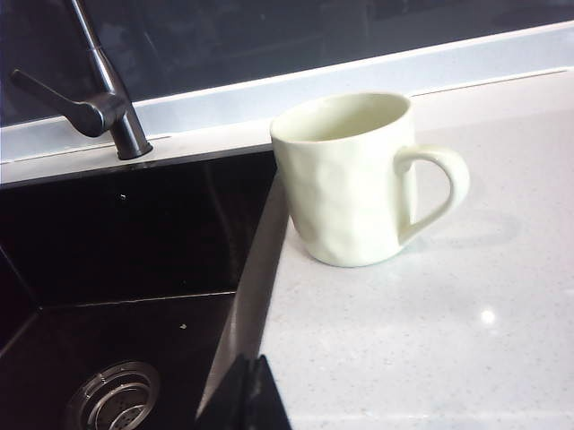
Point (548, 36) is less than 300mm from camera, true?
no
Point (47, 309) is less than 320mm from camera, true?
no
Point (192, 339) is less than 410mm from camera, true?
no
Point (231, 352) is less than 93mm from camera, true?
no
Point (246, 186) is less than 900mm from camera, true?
yes
